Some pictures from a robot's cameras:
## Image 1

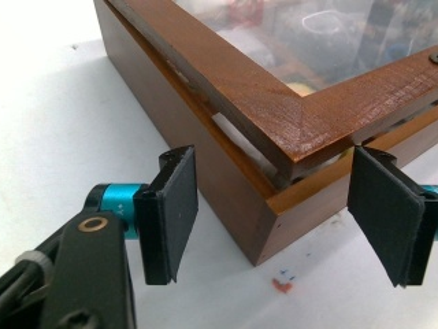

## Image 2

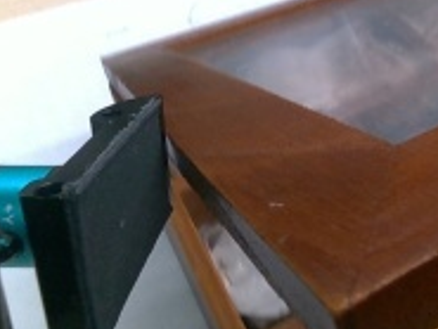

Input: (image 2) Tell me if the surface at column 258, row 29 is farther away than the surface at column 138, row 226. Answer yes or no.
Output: Yes.
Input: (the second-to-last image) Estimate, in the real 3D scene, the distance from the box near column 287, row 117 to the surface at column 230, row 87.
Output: Looks like 0.022 m.
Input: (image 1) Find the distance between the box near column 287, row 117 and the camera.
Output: Close to 0.101 m.
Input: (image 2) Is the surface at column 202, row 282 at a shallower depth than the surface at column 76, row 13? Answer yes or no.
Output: Yes.
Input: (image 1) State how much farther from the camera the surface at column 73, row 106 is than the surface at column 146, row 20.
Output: It's 0.060 m deeper.
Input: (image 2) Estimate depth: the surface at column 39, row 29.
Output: 0.344 m or so.
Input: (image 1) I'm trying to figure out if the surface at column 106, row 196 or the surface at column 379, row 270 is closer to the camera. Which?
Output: The surface at column 106, row 196 sits closer.
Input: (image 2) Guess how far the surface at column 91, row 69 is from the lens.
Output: Close to 0.311 m.
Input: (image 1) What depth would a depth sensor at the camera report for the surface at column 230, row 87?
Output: Roughly 0.097 m from the viewpoint.
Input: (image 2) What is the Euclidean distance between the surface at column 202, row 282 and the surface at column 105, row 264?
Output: Estimated: 0.084 m.
